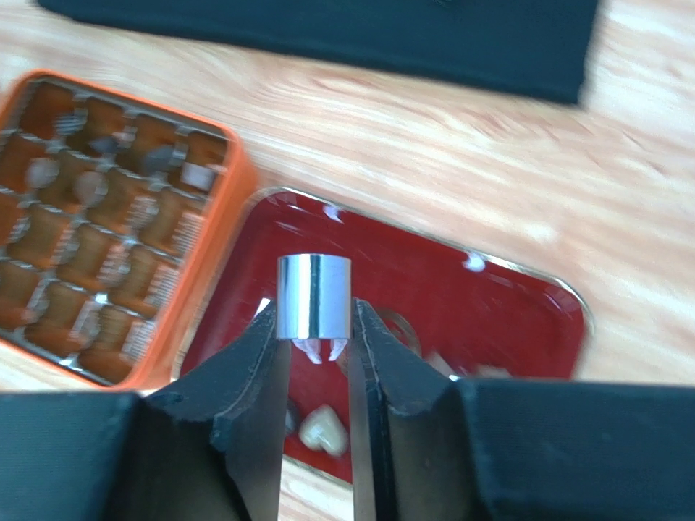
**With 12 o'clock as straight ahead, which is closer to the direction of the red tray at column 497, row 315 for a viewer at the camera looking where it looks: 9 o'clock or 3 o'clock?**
3 o'clock

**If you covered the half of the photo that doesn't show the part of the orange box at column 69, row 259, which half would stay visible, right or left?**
left

